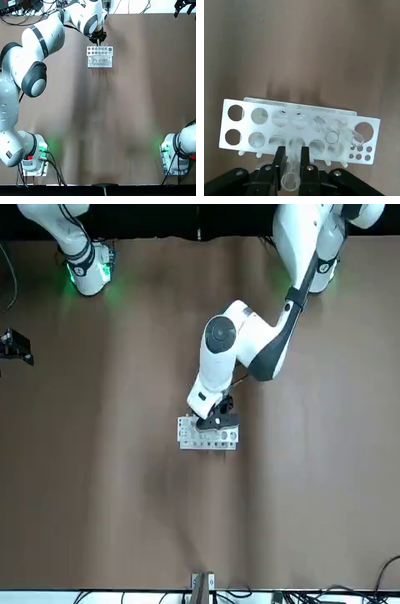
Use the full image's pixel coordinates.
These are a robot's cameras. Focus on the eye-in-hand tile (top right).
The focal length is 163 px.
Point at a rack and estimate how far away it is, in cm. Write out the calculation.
Pixel: (257, 115)
Opposite edges: (221, 123), (376, 141)
Span in pixels = sqrt((376 - 221)^2 + (141 - 123)^2) = 156 px
True span ≈ 22.1 cm
Depth = focal length * true span / span in pixels = 163 * 22.1 / 156 = 23.1 cm
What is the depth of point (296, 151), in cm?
17.2
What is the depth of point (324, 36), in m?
0.318
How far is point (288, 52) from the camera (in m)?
0.317
